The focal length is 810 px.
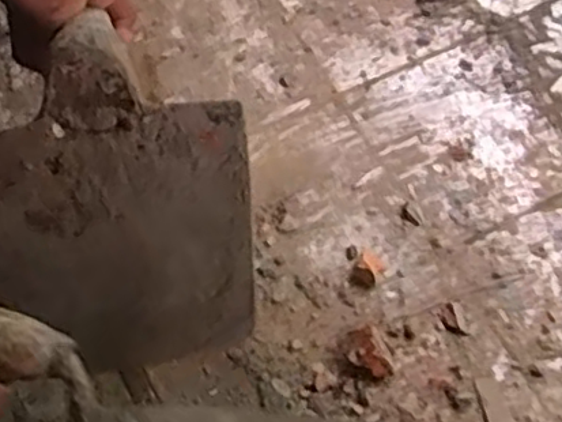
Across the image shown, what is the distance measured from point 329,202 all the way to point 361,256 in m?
0.090

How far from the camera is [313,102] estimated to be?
1251 millimetres

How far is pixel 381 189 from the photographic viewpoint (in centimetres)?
119.9

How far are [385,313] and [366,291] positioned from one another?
0.039 meters

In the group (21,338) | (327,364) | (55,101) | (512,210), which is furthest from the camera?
(512,210)

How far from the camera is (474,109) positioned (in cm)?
126.6

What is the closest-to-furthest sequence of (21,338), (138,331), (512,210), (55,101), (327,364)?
(21,338) < (55,101) < (138,331) < (327,364) < (512,210)

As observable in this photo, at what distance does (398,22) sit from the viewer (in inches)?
52.35

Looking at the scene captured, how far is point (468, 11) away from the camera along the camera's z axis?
1.345 metres

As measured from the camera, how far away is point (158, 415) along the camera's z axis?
0.395 metres

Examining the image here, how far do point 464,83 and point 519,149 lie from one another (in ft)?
0.438

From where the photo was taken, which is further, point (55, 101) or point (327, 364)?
point (327, 364)

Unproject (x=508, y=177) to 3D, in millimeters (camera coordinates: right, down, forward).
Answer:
(332, -48, 1219)

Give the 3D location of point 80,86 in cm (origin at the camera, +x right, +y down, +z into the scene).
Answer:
(-10.8, -6.7, 43.3)

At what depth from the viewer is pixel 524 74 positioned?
1301 millimetres

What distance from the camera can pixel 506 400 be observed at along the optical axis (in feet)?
3.523

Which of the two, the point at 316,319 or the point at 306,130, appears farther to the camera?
the point at 306,130

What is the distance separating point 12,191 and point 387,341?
724 millimetres

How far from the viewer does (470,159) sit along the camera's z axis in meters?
1.228

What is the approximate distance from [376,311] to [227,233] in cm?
63.3

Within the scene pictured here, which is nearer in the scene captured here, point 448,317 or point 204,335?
point 204,335

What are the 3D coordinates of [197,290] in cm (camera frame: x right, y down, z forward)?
(-5.4, 5.2, 52.8)

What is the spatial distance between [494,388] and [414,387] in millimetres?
106
